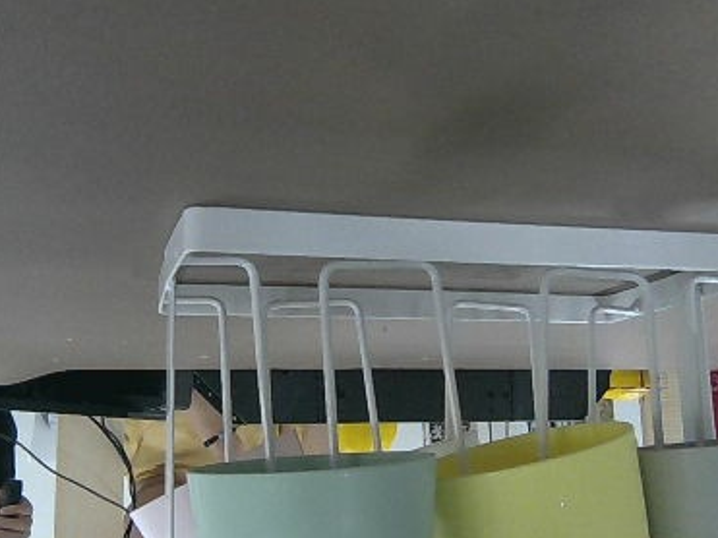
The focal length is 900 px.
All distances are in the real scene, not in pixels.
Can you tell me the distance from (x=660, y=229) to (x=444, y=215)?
84 millimetres

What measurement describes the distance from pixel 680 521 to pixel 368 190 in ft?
0.479

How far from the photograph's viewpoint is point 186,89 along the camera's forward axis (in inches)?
7.50

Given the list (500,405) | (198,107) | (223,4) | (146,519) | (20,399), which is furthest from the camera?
(500,405)

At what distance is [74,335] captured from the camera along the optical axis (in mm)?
544

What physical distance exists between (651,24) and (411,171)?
0.093m

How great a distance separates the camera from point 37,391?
751 millimetres

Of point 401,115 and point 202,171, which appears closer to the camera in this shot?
point 401,115

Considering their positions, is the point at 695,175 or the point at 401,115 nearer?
the point at 401,115

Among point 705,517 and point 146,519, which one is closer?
point 705,517

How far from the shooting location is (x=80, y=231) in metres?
0.303

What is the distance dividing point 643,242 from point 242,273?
163mm

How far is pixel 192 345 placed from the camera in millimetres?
600

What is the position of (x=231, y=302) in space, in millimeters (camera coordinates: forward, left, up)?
(402, 57, -15)

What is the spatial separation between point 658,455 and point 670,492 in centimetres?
1.2

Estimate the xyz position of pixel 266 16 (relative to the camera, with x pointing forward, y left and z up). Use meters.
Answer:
(0.160, 0.016, 0.045)

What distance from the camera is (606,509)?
0.872 feet

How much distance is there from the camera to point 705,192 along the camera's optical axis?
276 millimetres

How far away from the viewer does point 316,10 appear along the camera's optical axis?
0.158 meters

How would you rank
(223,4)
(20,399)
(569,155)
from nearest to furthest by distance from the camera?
1. (223,4)
2. (569,155)
3. (20,399)

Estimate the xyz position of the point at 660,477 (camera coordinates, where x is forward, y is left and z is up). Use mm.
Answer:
(292, -99, -68)

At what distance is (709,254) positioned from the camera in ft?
1.066

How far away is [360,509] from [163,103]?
11.4cm
